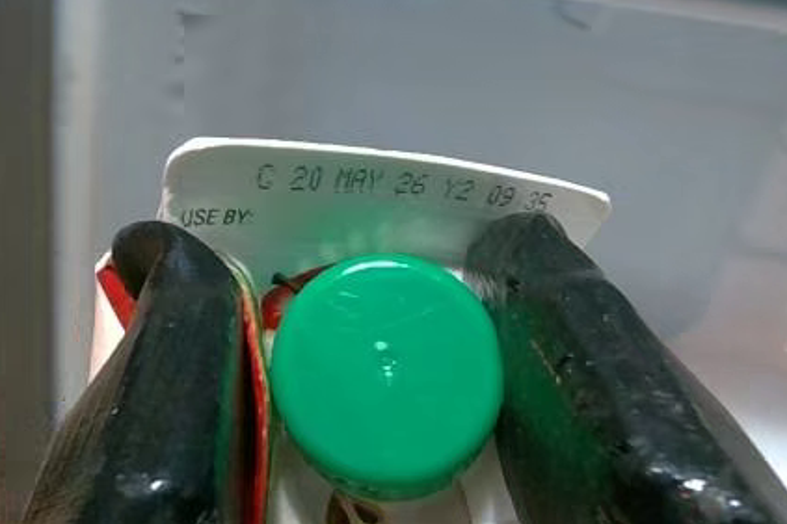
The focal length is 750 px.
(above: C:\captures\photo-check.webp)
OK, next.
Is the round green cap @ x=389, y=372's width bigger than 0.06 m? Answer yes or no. no
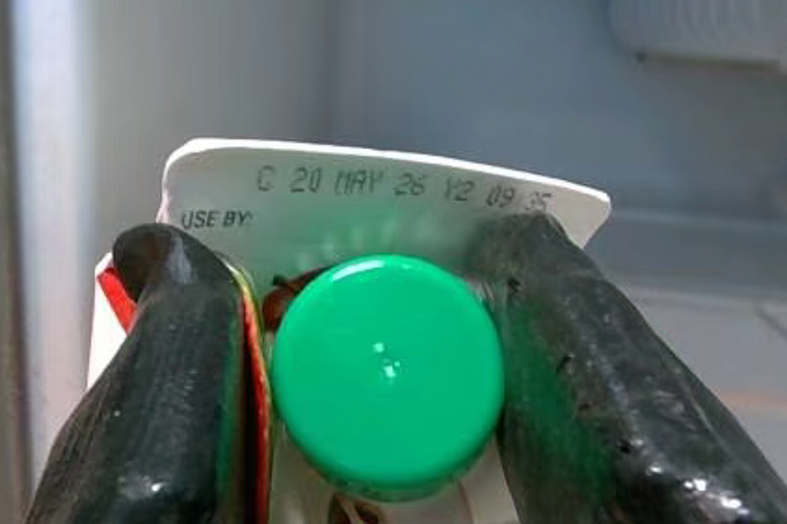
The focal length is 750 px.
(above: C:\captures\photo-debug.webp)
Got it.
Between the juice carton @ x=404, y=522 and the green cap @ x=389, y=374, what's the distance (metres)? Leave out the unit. 0.022
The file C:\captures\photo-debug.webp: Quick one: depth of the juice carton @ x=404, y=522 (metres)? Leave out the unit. 0.091
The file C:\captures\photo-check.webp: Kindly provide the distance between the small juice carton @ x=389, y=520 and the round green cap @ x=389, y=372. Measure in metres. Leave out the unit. 0.022
